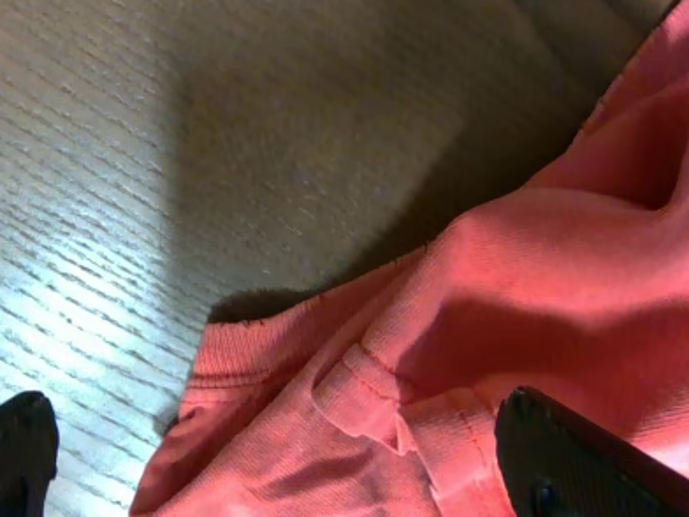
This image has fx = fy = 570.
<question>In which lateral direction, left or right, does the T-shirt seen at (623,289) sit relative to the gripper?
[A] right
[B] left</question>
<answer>A</answer>
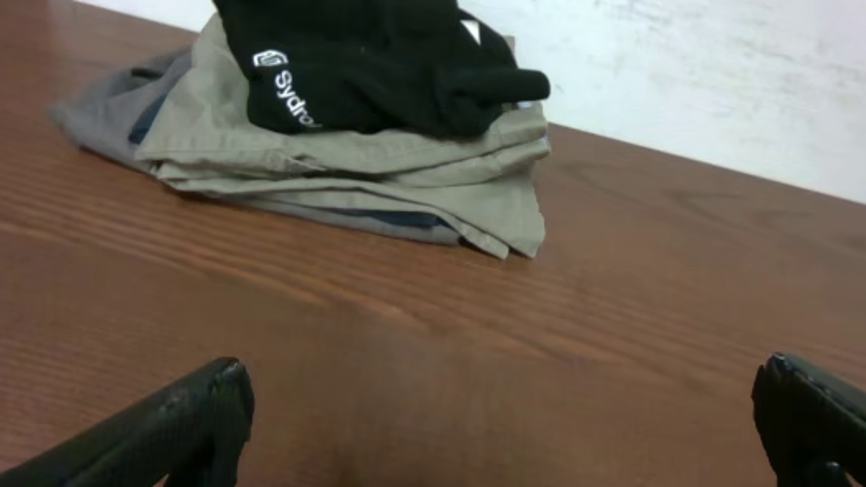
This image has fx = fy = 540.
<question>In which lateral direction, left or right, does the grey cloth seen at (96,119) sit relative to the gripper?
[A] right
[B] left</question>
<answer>B</answer>
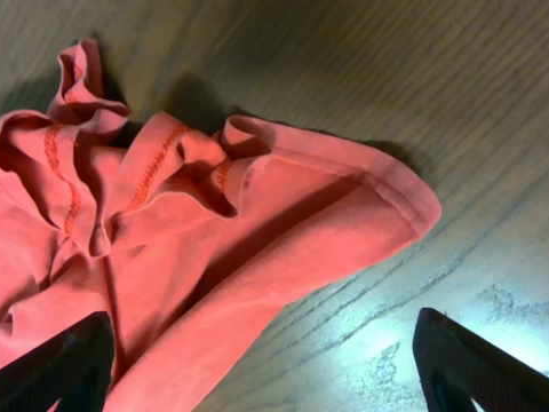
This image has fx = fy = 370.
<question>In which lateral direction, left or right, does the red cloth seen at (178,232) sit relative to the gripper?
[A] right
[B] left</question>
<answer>B</answer>
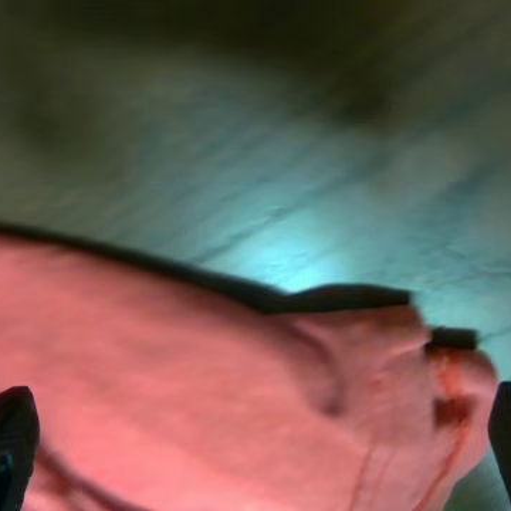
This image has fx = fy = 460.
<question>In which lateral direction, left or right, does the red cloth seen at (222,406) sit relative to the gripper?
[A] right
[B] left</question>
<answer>B</answer>
